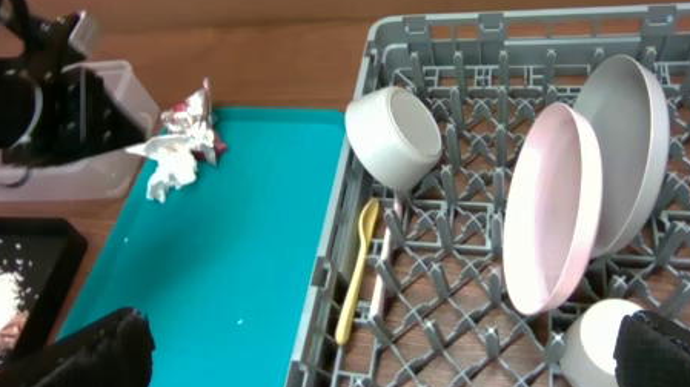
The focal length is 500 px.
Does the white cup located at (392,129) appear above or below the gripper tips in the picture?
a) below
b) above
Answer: b
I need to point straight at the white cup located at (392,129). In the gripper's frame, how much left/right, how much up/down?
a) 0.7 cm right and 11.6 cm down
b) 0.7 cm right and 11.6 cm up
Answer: a
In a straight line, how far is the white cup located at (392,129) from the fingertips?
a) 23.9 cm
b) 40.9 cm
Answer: b
